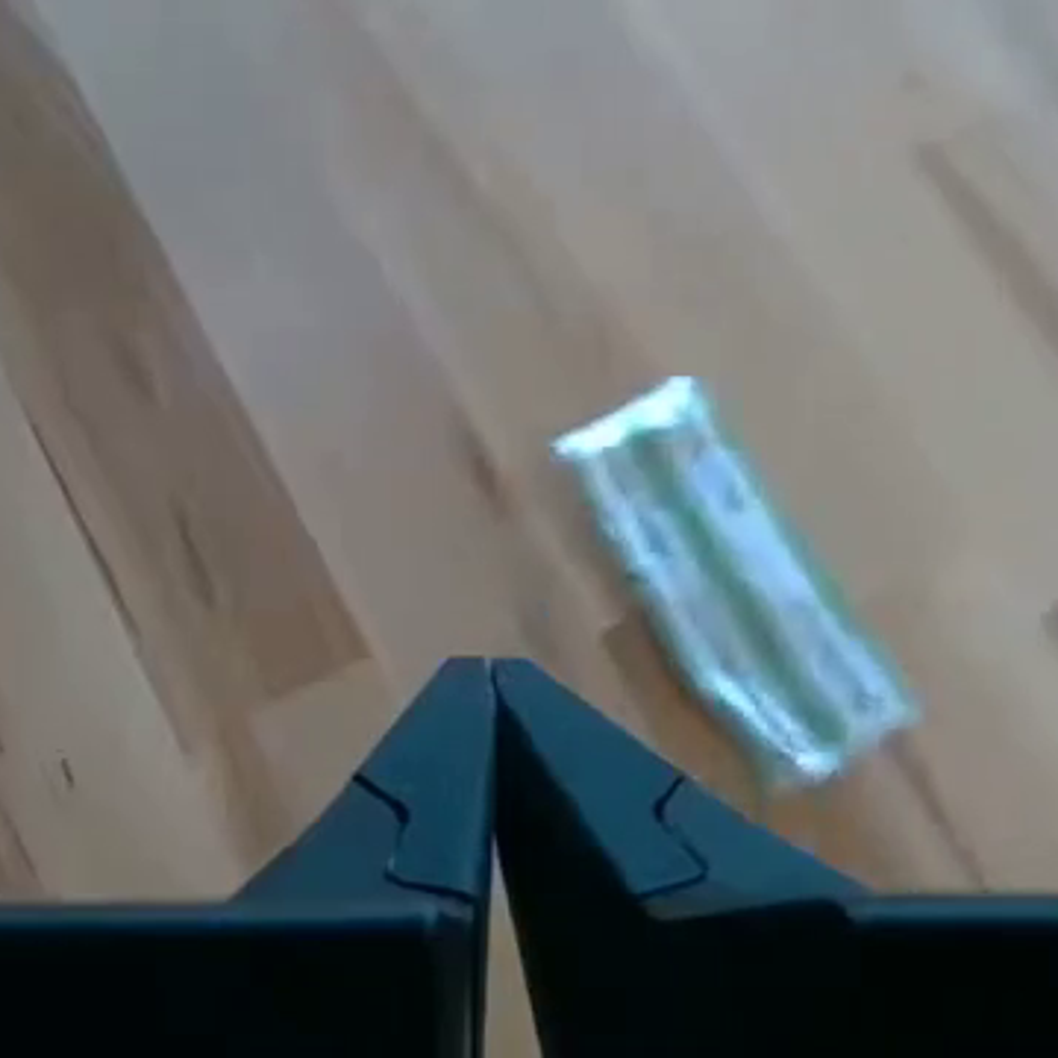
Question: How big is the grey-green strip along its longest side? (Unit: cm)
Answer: 9.2 centimeters

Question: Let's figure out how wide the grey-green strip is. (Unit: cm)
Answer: 3.9 centimeters

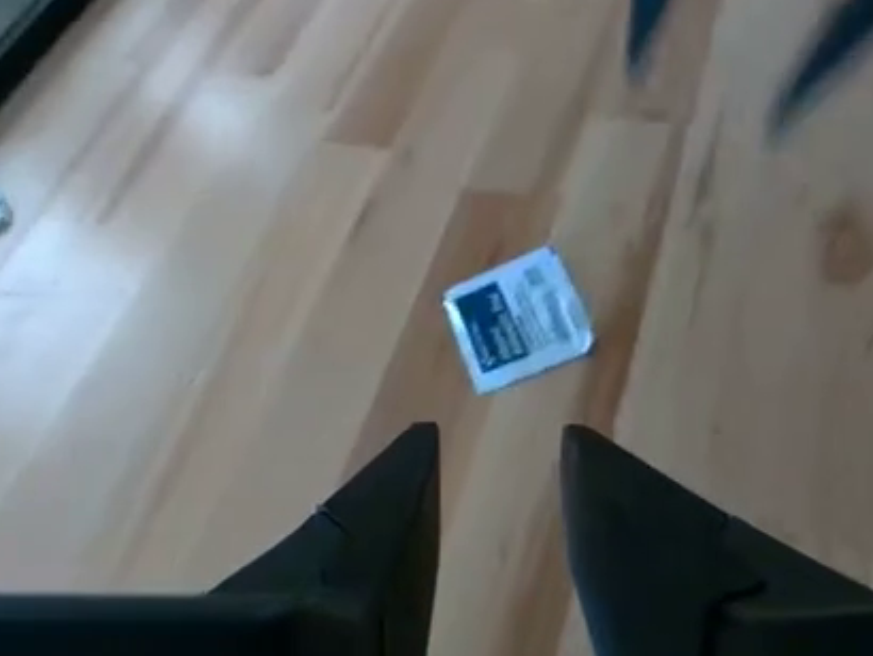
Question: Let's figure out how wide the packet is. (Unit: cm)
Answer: 5.0 centimeters

